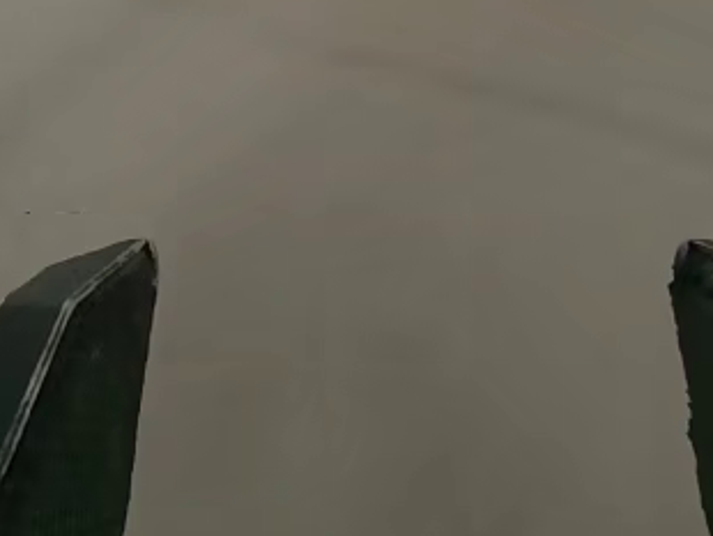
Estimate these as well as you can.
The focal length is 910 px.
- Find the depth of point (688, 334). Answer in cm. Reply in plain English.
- From the viewpoint of this photo, point (688, 334) is 9.9 centimeters away.
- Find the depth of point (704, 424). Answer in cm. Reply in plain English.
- From the viewpoint of this photo, point (704, 424) is 9.5 centimeters away.
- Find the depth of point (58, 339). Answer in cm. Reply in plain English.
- From the viewpoint of this photo, point (58, 339) is 7.2 centimeters away.
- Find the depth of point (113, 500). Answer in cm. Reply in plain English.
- From the viewpoint of this photo, point (113, 500) is 8.3 centimeters away.
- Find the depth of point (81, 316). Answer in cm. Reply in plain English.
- From the viewpoint of this photo, point (81, 316) is 7.7 centimeters away.
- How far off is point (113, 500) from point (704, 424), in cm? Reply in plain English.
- Point (704, 424) and point (113, 500) are 5.8 centimeters apart.
